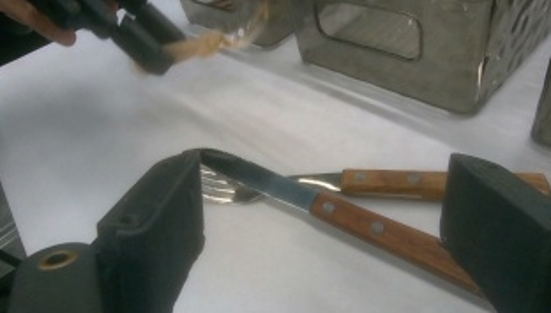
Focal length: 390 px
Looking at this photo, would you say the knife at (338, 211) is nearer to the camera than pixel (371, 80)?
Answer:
Yes.
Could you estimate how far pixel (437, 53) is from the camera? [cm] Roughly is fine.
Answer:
Approx. 21 centimetres.
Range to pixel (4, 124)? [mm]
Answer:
Approx. 367 millimetres.
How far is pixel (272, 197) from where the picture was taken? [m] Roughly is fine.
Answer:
Approx. 0.21 metres.
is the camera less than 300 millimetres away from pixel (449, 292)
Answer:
Yes.
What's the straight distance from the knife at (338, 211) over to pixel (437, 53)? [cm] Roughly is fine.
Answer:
Approx. 11 centimetres.
